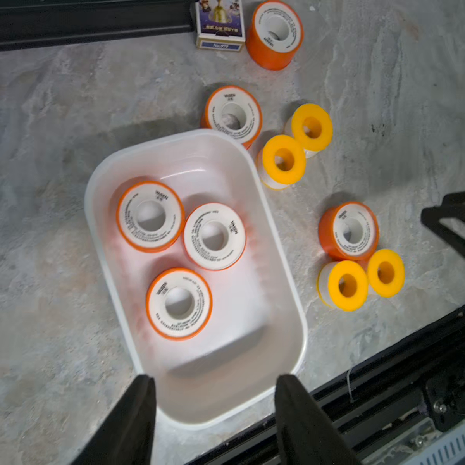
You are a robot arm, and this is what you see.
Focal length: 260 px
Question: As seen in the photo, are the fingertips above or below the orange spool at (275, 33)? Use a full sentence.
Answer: In the photo, the fingertips are below the orange spool at (275, 33).

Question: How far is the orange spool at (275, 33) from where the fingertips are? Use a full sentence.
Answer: The gap from the gripper tips to the orange spool at (275, 33) is around 40.5 centimeters.

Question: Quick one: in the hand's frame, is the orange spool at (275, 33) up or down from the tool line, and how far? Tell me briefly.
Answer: It's 15.8 centimeters up in the gripper's frame.

